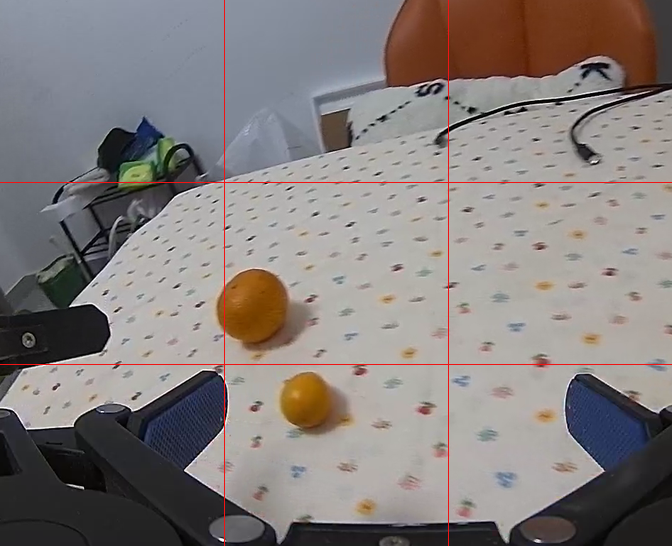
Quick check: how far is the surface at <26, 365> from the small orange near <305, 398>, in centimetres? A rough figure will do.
12
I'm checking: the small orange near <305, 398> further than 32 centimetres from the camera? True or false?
False.
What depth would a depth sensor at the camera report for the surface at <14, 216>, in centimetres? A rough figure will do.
235
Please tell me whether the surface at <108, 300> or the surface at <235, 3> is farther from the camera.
surface at <235, 3>
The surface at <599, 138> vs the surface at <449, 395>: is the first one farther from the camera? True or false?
True.
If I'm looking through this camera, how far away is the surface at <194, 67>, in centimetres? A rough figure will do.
177
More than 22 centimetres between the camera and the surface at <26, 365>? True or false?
False.
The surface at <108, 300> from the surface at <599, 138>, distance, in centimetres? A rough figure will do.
44
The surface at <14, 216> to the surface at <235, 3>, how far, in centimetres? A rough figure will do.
162
